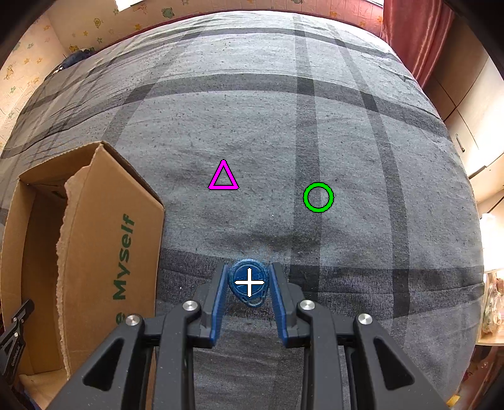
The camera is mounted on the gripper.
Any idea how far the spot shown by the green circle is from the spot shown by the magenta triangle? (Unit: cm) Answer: Around 10.5 centimeters.
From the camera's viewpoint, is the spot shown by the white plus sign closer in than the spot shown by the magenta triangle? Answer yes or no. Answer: yes
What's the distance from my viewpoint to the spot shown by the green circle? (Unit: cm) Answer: It's 19.2 centimeters away.
